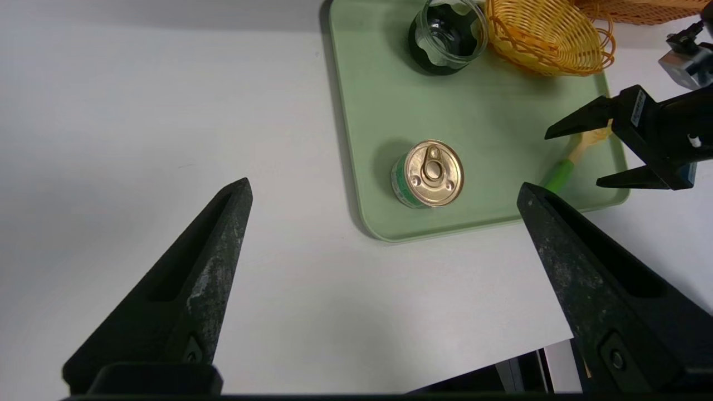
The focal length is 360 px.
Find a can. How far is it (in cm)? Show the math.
Position in the image: (428, 174)
Edge pixels: (392, 179), (462, 169)
Size in the image = sqrt((462 - 392)^2 + (179 - 169)^2) = 71 px
Physical size ≈ 7.0 cm
Depth = focal length * physical size / size in the image = 360 * 7.0 / 71 = 35.5 cm
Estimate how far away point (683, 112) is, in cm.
30.9
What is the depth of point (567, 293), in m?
0.09
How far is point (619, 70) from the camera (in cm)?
51.5
